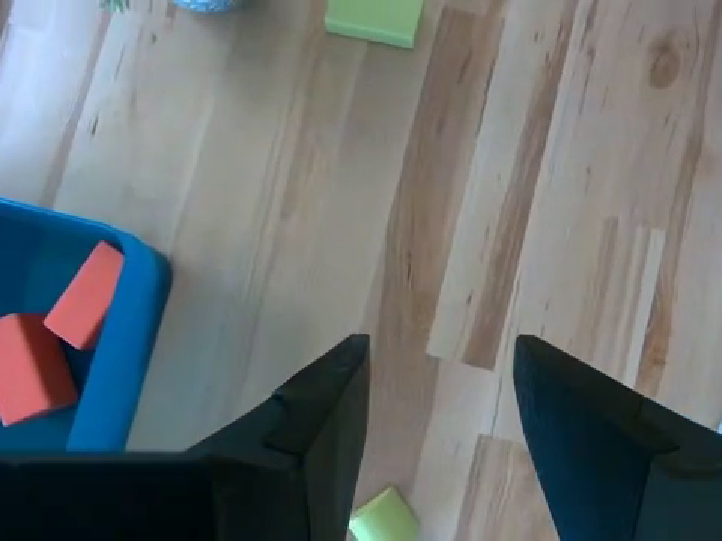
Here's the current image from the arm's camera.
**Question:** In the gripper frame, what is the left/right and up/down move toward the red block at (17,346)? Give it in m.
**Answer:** left 0.240 meters, down 0.081 meters

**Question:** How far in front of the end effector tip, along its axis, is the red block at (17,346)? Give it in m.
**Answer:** 0.155 meters

